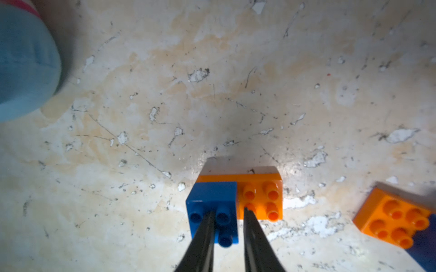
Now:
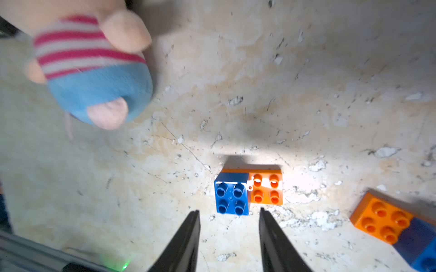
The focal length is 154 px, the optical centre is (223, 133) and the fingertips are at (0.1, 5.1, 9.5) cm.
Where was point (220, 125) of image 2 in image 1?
[179, 114]
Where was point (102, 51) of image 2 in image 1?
out of view
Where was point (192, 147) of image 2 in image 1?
[142, 148]
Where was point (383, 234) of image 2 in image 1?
[396, 239]
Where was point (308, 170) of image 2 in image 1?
[302, 166]
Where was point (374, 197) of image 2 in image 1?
[385, 194]
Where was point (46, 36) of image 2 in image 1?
out of view
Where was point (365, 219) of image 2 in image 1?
[375, 222]
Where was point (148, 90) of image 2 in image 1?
[43, 60]
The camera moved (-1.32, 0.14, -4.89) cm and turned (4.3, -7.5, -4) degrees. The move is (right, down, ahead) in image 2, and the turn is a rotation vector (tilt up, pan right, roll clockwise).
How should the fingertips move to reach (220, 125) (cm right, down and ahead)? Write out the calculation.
In image 1: (179, 114)
Lens distortion: small
Corrected for the turn = (179, 114) rotated by (-4.3, 7.5, 4) degrees = (201, 124)
Shift in x = 201 − 220 = -19 px
Pixels from centre = 201 − 223 = -22 px
Depth = (focal length × move right − pixels from centre × move ahead) / shift = (154 × (-1.32) − (-22) × (-4.89)) / (-19) = (-203.28 − 107.58) / (-19) = -310.86 / (-19) = 16.4 cm
Right of the camera ≈ -0.3 cm
Down from the camera ≈ -0.7 cm
Offset = (right, down, depth) − fingertips = (-0.3, -0.7, 16.4) − (0.1, 5.1, 9.5) = (-0.4, -5.8, 6.9) cm
Would closing now pinch that exact spot? no
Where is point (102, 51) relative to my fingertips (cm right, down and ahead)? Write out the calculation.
In image 1: out of view, so can't triangulate
Depth by eye ≈ 11.1 cm
Right of the camera ≈ -8.7 cm
Down from the camera ≈ -5.5 cm
Offset = (right, down, depth) − fingertips = (-8.7, -5.5, 11.1) − (0.1, 5.1, 9.5) = (-8.8, -10.6, 1.6) cm
Would closing now pinch that exact spot? no
